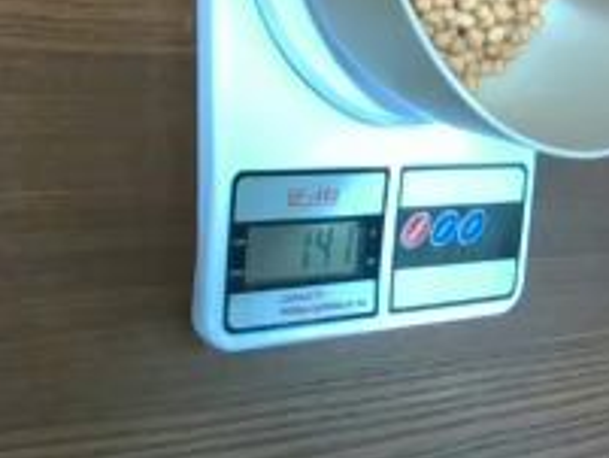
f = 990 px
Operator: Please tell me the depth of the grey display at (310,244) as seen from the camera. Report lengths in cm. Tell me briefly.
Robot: The depth is 34.7 cm.
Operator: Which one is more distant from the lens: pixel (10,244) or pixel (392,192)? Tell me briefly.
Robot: Looks like pixel (392,192).
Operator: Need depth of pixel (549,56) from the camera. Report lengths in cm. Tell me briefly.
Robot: Its depth is about 36.3 cm.
